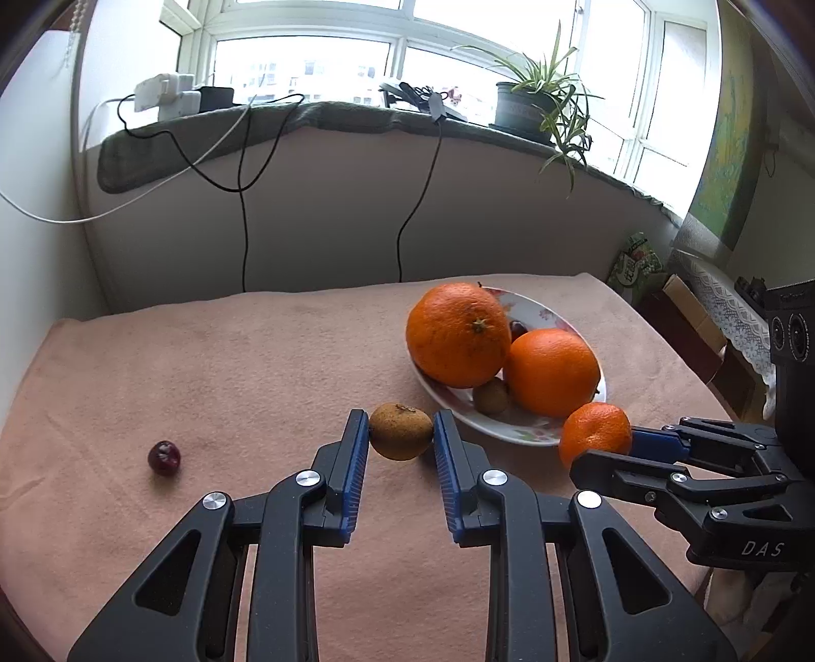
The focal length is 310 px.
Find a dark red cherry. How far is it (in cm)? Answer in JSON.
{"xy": [164, 457], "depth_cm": 14.0}
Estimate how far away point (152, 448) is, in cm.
14.3
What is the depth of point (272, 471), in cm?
16.8
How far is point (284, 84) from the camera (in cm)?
78.7
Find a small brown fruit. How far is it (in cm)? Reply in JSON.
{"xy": [401, 431], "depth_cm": 11.8}
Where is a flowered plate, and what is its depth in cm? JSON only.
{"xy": [540, 316], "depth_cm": 29.4}
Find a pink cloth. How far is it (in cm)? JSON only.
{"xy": [229, 367], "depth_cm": 22.0}
